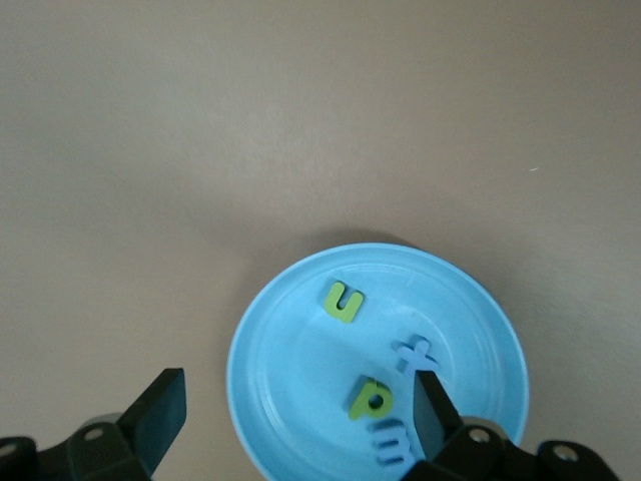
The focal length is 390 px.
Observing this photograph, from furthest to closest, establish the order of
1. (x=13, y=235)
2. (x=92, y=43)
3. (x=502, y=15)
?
1. (x=13, y=235)
2. (x=92, y=43)
3. (x=502, y=15)

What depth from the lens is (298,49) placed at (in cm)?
27.2

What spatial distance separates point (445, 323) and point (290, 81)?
0.203 meters

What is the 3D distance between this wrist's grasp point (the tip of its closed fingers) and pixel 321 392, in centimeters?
13.7

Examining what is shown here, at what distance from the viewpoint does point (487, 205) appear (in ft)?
0.882

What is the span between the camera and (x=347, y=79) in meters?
0.271

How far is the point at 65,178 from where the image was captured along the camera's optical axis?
0.300 meters

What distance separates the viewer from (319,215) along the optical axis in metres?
0.283

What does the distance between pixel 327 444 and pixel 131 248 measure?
8.39 inches

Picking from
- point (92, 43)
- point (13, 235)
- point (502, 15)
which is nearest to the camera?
point (502, 15)

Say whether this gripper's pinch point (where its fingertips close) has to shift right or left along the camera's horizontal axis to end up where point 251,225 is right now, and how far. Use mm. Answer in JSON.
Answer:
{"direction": "left", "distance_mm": 43}

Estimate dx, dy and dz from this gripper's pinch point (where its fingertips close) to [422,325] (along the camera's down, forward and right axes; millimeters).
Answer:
(-5, 113, 81)

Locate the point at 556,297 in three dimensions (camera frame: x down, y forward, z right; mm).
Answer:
(37, 270, 163)

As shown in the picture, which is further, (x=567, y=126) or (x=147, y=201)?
(x=147, y=201)

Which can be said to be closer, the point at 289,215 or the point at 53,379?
the point at 289,215

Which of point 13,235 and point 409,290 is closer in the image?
point 409,290

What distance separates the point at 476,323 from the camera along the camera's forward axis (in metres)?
0.266

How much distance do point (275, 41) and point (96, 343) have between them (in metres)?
0.272

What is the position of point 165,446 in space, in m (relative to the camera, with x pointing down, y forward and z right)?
(0.070, 0.134, -0.055)

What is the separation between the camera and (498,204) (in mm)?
268

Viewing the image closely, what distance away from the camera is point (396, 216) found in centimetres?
27.7

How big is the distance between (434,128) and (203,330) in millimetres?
227

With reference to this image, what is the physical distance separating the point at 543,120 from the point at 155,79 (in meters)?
0.276

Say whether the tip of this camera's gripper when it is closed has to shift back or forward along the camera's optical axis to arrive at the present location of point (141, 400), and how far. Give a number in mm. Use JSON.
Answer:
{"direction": "back", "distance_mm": 41}

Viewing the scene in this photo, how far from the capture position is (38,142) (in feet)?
0.983

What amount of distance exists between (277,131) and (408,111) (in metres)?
0.093

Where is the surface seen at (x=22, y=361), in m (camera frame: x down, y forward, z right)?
(0.097, 0.321, -0.251)
